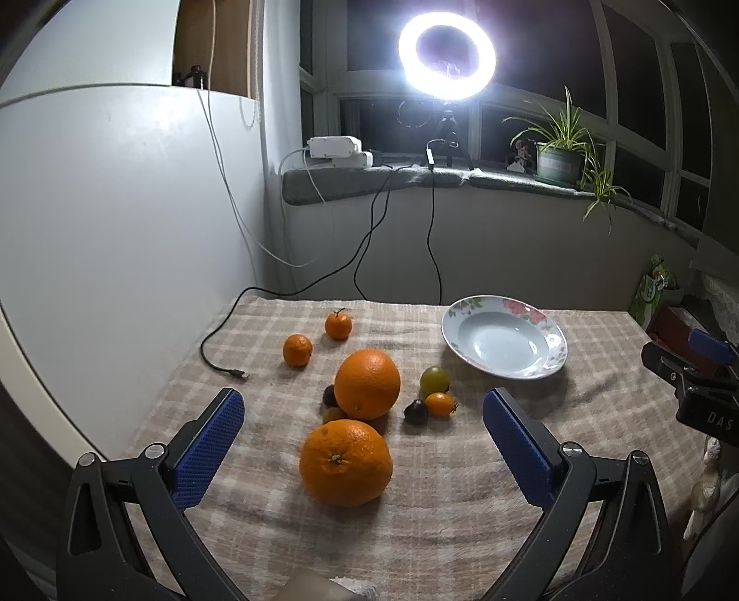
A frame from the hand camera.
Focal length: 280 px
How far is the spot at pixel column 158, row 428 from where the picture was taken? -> 25.1 centimeters
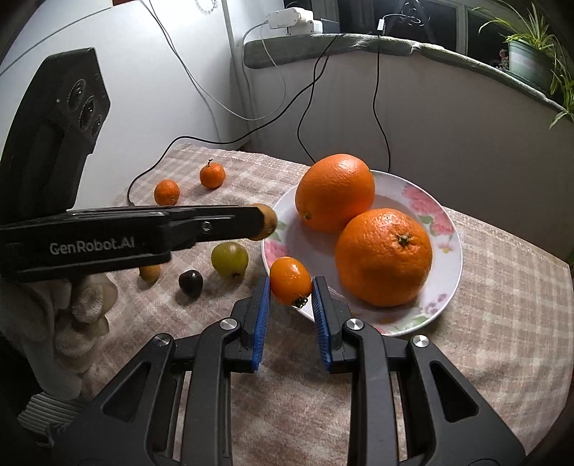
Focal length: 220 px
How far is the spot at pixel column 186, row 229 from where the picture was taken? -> 8.5 centimeters
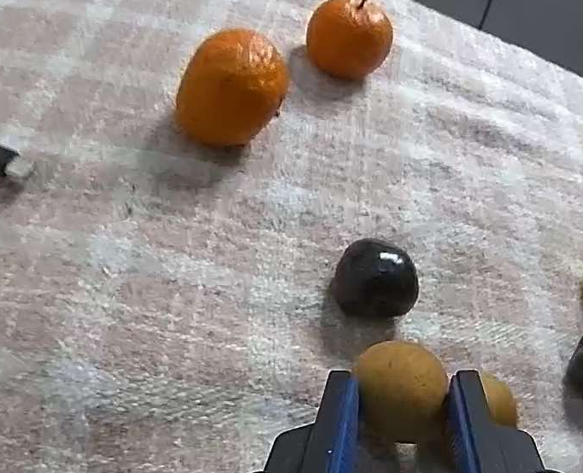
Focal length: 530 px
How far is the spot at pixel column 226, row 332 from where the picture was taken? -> 13.9 centimeters
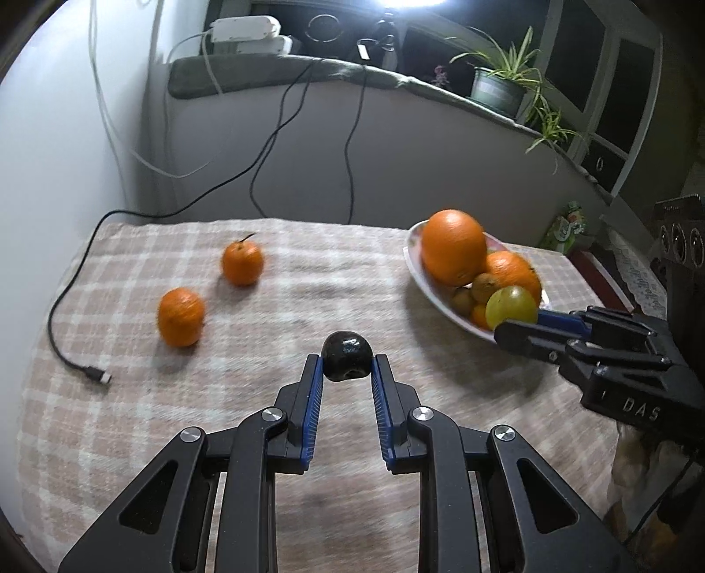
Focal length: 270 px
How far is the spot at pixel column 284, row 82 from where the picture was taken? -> 35.5 centimeters
